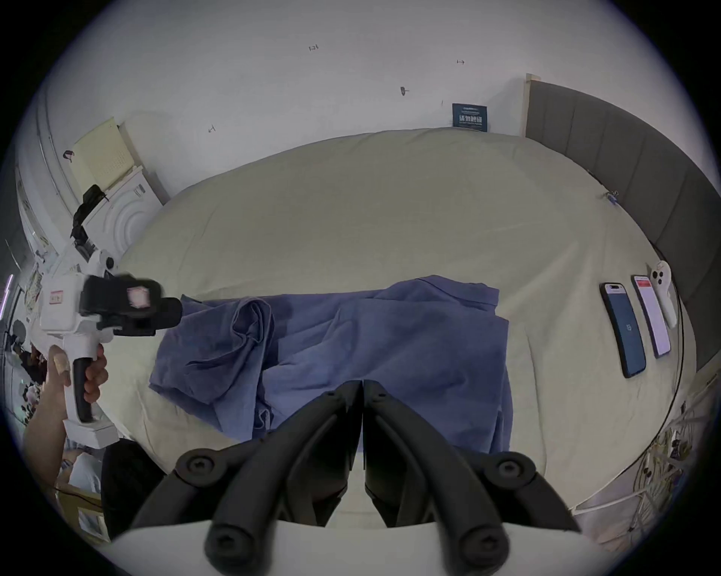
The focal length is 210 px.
> I want to know how far point column 187, row 222 is from the camera. (Unit: mm) Digits only.
537
> How far back is point column 252, row 204 relative to point column 388, row 263, as seen by the camera? (Unit: mm) Digits only.
192
> Seen from the camera, which is farther off, point column 215, row 241 or point column 494, row 283?
point column 215, row 241
> What is the distance between the camera and point column 530, row 383? (Unit: mm) Digits only.
157
